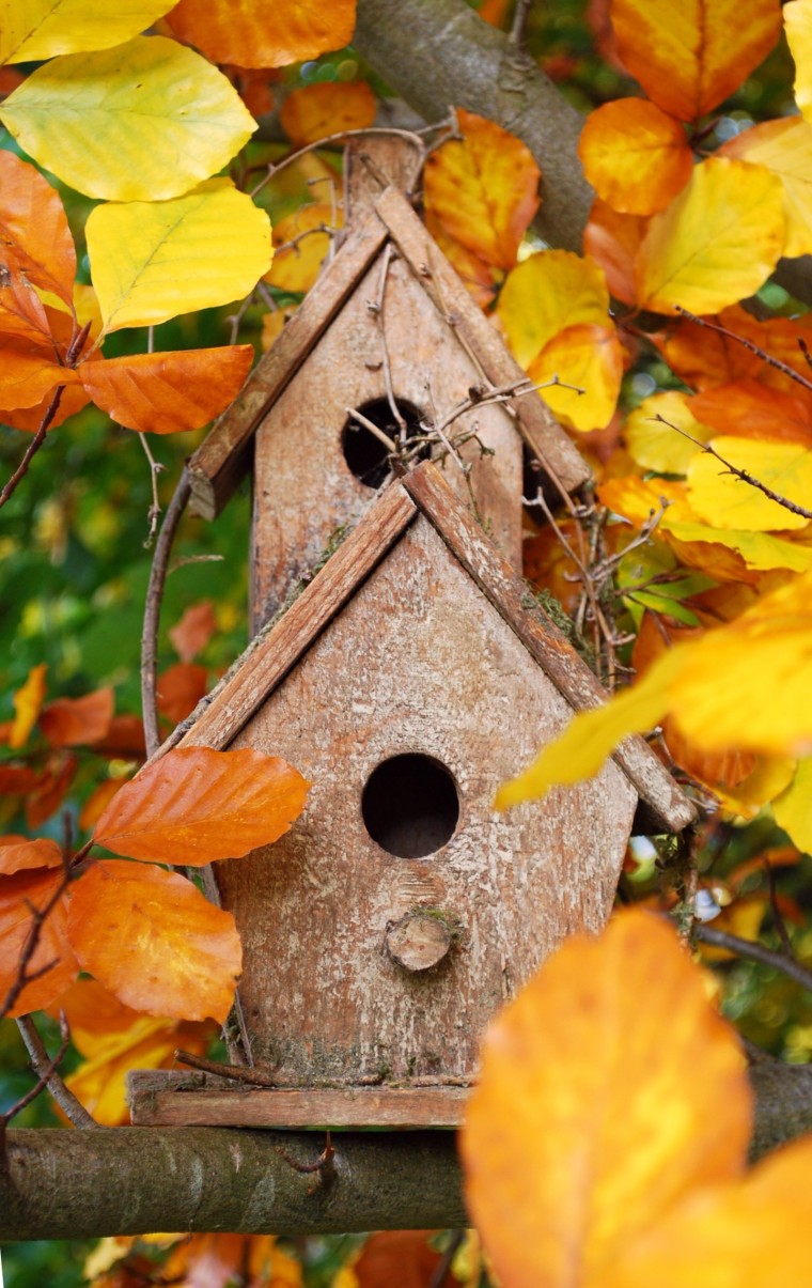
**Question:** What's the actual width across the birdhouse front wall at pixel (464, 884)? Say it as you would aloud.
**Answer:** Fourteen centimetres

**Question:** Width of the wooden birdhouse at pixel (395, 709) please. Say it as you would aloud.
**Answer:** Sixteen centimetres

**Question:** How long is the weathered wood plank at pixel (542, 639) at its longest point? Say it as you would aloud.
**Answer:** Sixteen centimetres

